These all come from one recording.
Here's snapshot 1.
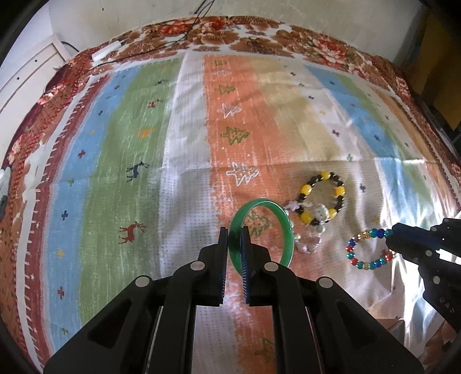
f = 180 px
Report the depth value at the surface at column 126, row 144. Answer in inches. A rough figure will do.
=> Approximately 9 inches.
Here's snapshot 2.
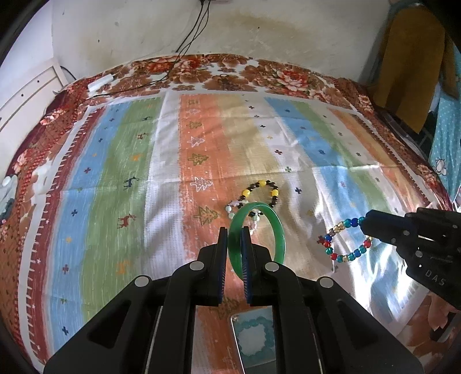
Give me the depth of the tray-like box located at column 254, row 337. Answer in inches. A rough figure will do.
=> Approximately 7 inches.
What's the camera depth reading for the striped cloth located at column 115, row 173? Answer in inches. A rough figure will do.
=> Approximately 12 inches.
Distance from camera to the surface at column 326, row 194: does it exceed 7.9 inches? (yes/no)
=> Yes.
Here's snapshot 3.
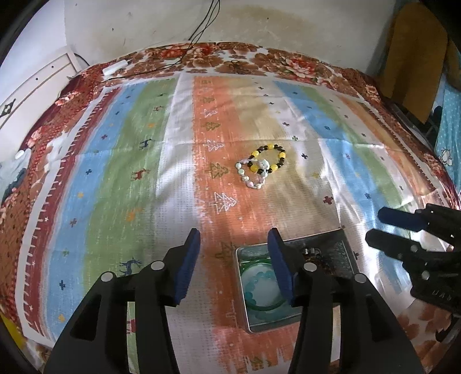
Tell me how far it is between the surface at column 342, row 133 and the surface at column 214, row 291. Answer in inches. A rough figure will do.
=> Approximately 20 inches.
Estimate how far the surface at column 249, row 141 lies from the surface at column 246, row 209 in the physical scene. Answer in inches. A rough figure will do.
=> Approximately 6 inches.
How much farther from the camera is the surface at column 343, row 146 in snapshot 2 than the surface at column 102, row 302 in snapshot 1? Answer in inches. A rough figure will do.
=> 15 inches.
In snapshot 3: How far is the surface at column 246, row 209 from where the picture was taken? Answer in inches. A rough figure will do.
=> Approximately 11 inches.
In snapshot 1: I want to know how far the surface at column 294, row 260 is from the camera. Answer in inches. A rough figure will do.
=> Approximately 7 inches.
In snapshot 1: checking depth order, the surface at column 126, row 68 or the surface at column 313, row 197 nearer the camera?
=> The surface at column 313, row 197.
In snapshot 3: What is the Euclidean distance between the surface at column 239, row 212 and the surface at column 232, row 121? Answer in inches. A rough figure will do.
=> Approximately 9 inches.
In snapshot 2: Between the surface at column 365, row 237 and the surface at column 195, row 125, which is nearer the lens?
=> The surface at column 365, row 237.
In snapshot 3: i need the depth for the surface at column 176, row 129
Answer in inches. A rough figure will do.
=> Approximately 14 inches.
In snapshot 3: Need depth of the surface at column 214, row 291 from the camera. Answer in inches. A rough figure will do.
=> Approximately 8 inches.
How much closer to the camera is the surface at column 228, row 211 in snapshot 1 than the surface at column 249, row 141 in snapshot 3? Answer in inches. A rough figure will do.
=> 7 inches.
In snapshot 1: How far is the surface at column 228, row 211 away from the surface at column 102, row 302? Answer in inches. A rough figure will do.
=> Approximately 8 inches.
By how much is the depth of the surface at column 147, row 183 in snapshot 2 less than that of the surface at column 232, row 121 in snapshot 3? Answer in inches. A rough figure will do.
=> 4 inches.
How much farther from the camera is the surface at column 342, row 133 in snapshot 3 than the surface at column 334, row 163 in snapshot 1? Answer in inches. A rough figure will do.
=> 8 inches.
